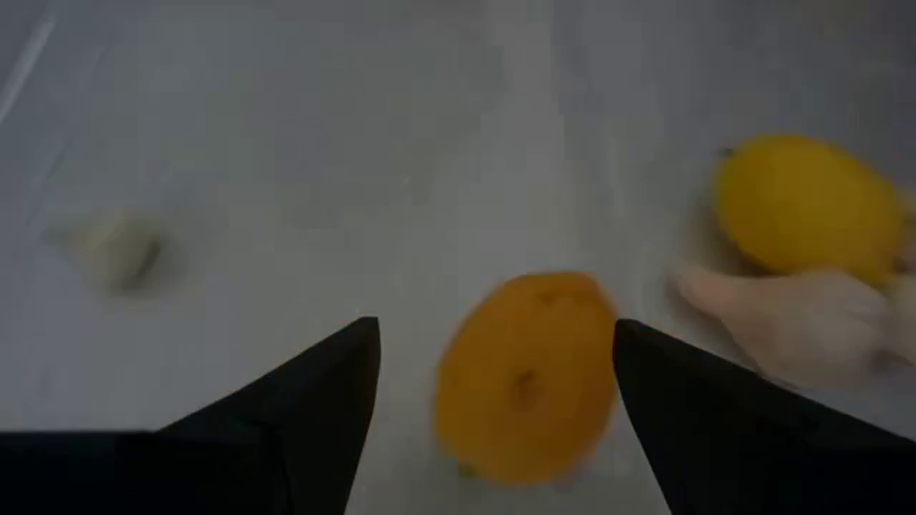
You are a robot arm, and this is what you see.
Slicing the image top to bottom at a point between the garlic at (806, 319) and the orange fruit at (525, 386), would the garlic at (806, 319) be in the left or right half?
right
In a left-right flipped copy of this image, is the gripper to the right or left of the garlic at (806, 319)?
right
